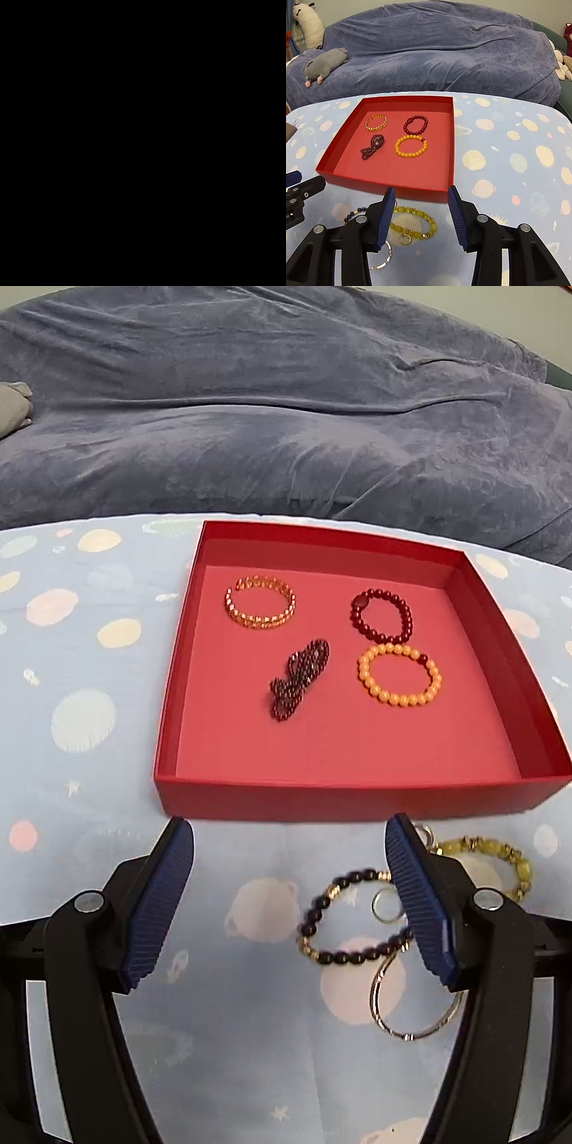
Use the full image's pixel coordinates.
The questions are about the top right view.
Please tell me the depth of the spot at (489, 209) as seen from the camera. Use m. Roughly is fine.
0.22 meters.
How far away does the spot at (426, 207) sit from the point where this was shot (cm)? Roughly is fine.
Roughly 23 centimeters from the viewpoint.
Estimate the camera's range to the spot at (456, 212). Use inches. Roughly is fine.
Depth: 4 inches.
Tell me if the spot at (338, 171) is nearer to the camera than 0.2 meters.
nope
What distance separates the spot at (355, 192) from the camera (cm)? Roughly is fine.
It's roughly 24 centimeters from the lens.
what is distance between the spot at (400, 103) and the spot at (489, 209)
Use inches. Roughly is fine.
The distance is about 13 inches.
